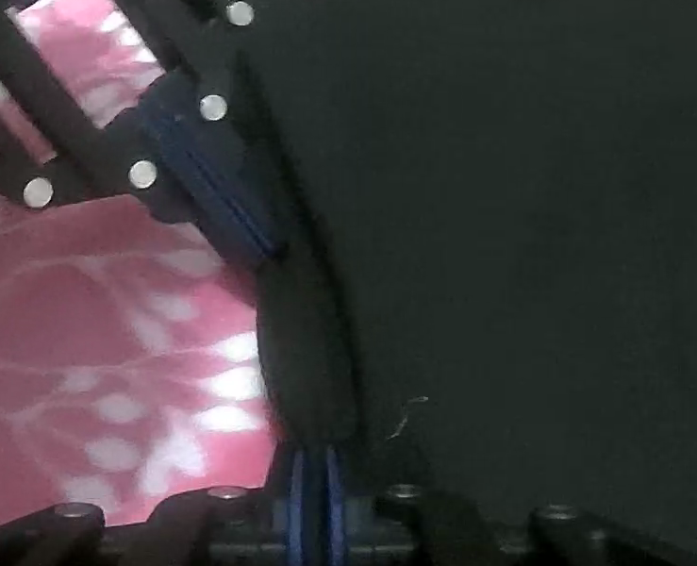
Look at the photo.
In camera coordinates, the surface at <32, 189> has a depth of 17.1 centimetres.
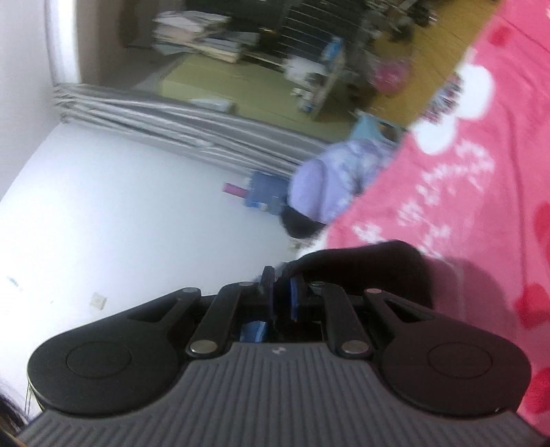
In camera coordinates, the surface at <309, 86> has a depth of 176.4 centimetres.
